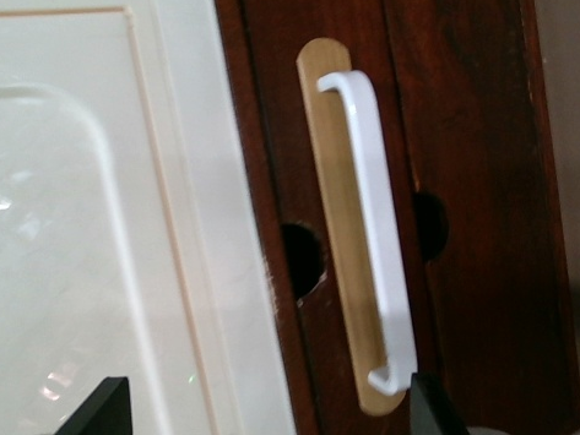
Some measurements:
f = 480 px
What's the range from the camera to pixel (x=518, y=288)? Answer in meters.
0.297 meters
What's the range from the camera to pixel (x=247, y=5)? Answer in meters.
0.228 meters
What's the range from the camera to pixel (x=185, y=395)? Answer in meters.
0.235 meters
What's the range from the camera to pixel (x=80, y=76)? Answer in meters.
0.208 meters
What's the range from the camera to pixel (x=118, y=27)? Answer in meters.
0.211 meters
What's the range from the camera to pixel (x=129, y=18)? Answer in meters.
0.212 meters
